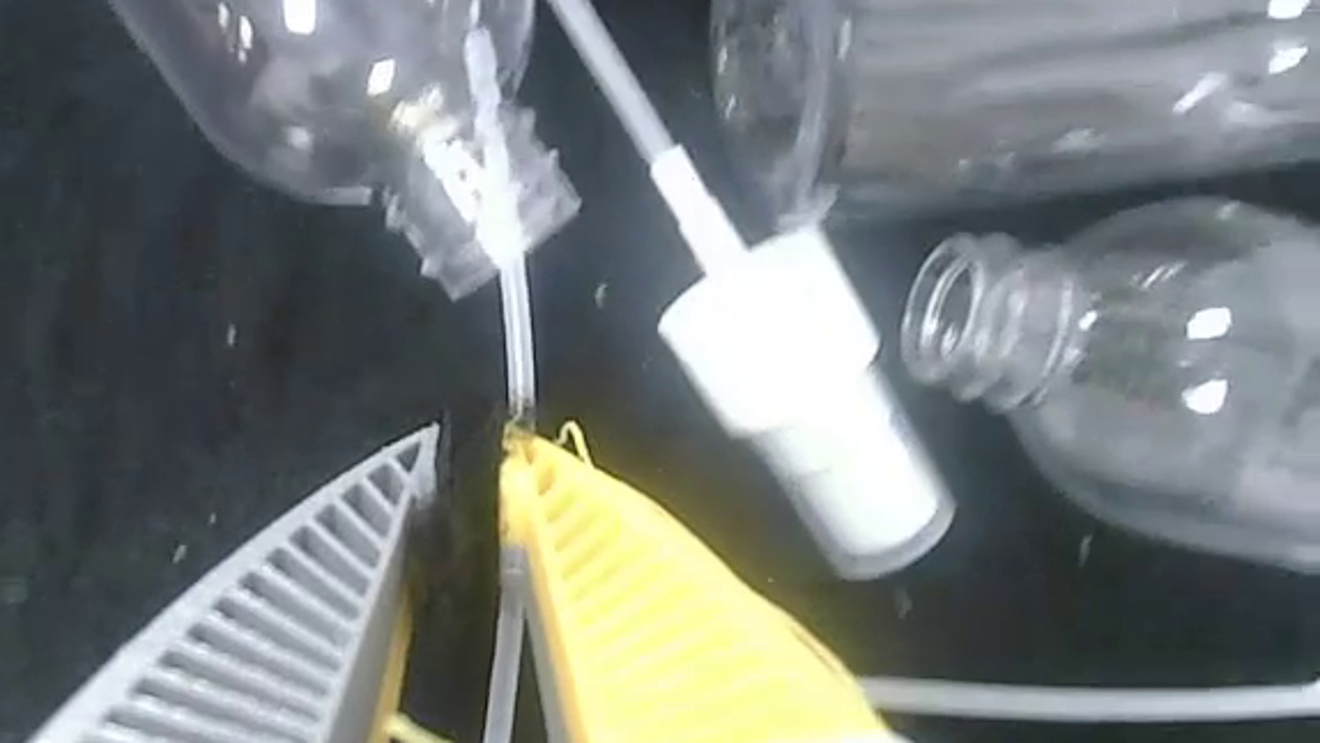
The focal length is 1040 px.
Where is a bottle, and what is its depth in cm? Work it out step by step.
Position in the image: (1148, 348)
Opposite edges: (1110, 219), (1110, 521)
Size in pixels = 521 - 219 = 302 px
Actual size ≈ 3.9 cm
Distance from the camera = focal length · actual size / size in pixels = 1040 · 3.9 / 302 = 13.4 cm
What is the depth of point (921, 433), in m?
0.15
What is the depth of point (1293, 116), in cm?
13.9
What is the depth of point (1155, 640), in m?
0.15
